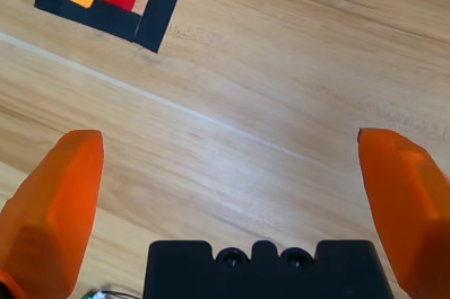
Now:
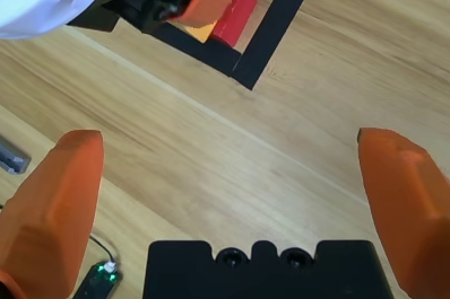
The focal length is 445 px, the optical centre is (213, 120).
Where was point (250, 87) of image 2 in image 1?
[155, 50]
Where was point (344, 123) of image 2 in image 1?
[256, 73]
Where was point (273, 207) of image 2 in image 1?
[197, 171]
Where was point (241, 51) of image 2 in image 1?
[140, 13]
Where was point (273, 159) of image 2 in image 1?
[189, 122]
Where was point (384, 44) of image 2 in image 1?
out of view
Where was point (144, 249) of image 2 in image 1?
hidden
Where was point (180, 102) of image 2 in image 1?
[85, 77]
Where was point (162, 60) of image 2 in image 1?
[59, 35]
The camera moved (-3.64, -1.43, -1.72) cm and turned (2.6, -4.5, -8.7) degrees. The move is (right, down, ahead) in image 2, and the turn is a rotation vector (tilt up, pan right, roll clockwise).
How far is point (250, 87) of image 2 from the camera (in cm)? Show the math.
In image 1: (155, 50)
Lens distortion: small
Without the rotation = (155, 50) rotated by (-2.6, 4.5, 8.7) degrees = (200, 66)
Shift in x = 200 - 250 = -50 px
Pixels from centre = 200 - 213 = -13 px
Depth = (focal length * move right - pixels from centre * move ahead) / shift = (445 * (-3.64) - (-13) * (-1.72)) / (-50) = (-1619.8 - 22.36) / (-50) = -1642.16 / (-50) = 32.8 cm
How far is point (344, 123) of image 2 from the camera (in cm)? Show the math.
In image 1: (256, 73)
Lens distortion: small
Without the rotation = (256, 73) rotated by (-2.6, 4.5, 8.7) degrees = (296, 103)
Shift in x = 296 - 344 = -48 px
Pixels from centre = 296 - 213 = 83 px
Depth = (focal length * move right - pixels from centre * move ahead) / shift = (445 * (-3.64) - 83 * (-1.72)) / (-48) = (-1619.8 - (-142.76)) / (-48) = -1477.04 / (-48) = 30.8 cm
